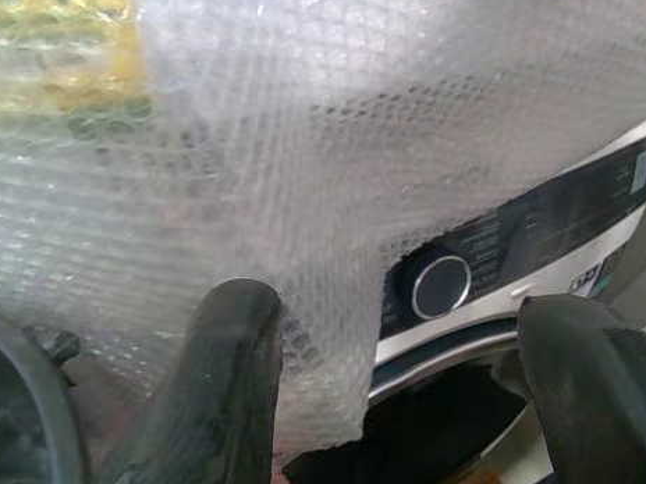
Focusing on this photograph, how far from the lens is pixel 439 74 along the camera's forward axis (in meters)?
0.24

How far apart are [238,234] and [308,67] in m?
0.06

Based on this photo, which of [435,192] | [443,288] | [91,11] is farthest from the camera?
[443,288]

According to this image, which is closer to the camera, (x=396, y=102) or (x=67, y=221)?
(x=67, y=221)

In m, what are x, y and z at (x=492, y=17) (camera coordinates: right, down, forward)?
(0.069, -0.092, 0.228)

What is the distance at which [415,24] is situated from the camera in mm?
211

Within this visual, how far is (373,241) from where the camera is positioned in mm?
321

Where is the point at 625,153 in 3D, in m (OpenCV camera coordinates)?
(0.253, -0.074, 0.457)

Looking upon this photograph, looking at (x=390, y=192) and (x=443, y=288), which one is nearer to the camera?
(x=390, y=192)

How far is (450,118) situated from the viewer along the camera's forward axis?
27.1cm

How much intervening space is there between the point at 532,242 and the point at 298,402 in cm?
28.2

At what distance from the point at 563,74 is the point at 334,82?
5.44 inches

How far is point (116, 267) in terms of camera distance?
0.19 metres

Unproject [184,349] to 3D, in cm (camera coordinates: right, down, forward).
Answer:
(-1.8, 1.4, 7.6)

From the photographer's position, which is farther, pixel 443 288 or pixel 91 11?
pixel 443 288

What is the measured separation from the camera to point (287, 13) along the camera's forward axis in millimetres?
173

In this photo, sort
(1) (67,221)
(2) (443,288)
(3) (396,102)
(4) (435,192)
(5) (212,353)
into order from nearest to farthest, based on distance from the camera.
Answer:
(5) (212,353)
(1) (67,221)
(3) (396,102)
(4) (435,192)
(2) (443,288)

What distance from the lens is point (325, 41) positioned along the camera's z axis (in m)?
0.19

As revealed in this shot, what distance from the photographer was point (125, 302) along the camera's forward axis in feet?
0.68

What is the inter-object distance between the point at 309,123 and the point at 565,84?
15.4 centimetres

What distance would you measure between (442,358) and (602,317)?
1.317 ft

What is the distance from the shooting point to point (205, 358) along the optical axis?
0.07m

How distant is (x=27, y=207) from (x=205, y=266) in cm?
5.7
